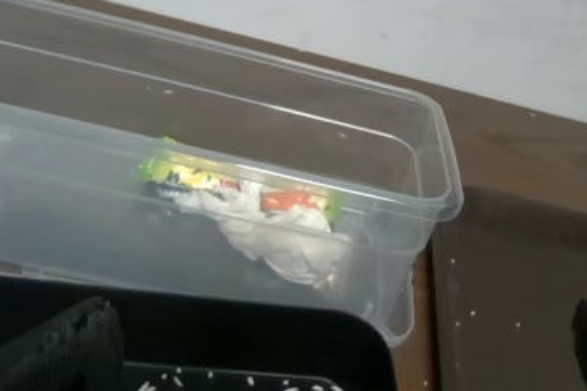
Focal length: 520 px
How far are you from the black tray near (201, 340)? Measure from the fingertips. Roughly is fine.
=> Approx. 18 cm.
